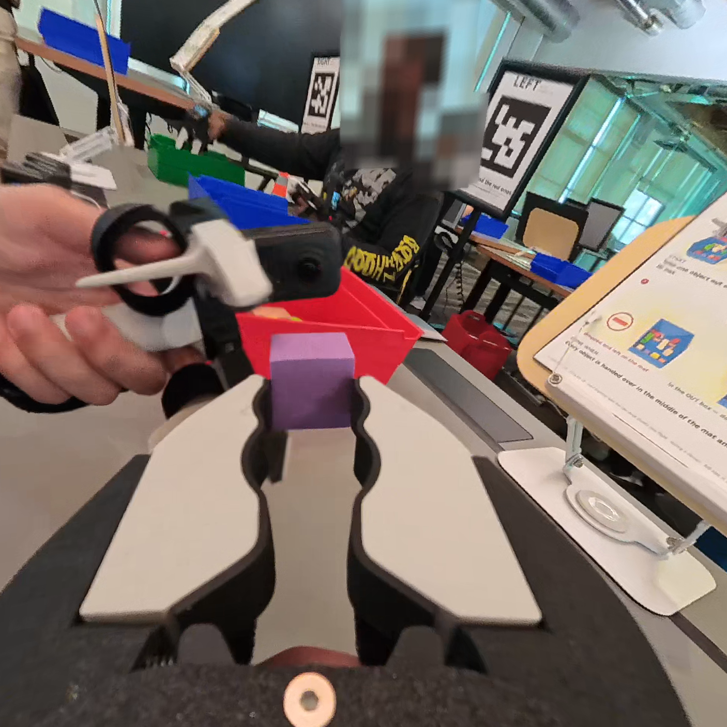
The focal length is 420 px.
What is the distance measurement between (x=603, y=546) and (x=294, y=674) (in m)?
0.523

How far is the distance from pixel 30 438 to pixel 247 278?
11.38 inches

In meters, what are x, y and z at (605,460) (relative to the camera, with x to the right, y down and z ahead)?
(1.306, 0.564, 2.404)

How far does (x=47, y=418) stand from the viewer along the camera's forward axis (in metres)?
0.317

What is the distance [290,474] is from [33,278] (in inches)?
9.96

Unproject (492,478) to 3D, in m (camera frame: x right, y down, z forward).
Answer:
(0.027, 0.025, 0.089)

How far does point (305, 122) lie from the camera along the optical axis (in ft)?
6.279

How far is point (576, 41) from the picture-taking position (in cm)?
566.5

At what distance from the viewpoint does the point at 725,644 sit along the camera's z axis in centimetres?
40.8

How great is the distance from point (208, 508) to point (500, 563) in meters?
0.053

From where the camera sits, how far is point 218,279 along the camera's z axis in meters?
0.139

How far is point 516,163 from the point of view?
113.7 cm

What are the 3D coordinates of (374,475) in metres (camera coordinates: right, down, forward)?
(0.002, 0.025, 0.087)

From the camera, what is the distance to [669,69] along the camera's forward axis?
4.945 metres

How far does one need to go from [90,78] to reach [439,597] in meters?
2.048

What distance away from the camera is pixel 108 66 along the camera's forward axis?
0.901 meters

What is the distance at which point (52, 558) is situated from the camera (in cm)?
6.0
